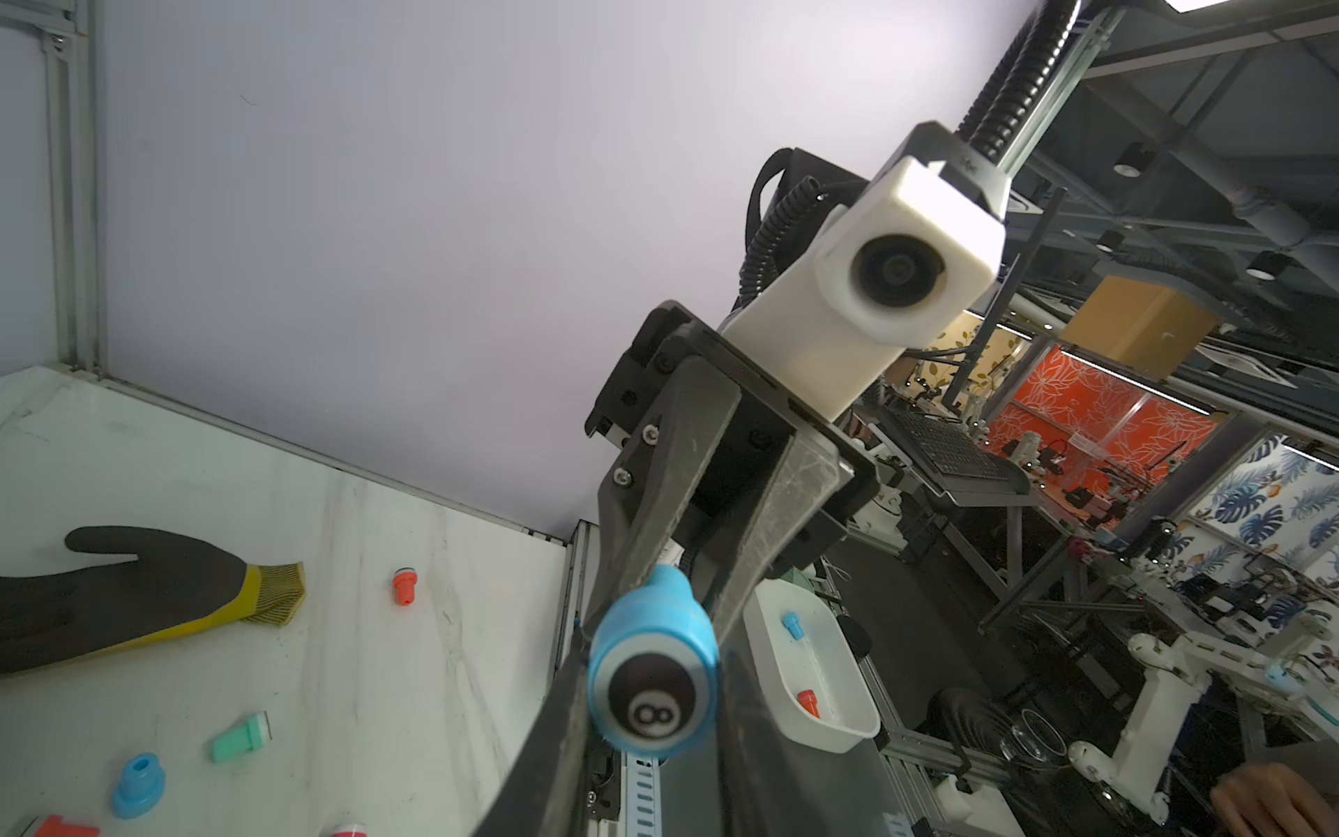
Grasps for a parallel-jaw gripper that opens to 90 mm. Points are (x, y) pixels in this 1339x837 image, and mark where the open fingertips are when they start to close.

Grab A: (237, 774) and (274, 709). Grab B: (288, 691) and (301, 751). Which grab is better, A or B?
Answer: A

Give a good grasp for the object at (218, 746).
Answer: [[239, 721], [244, 768]]

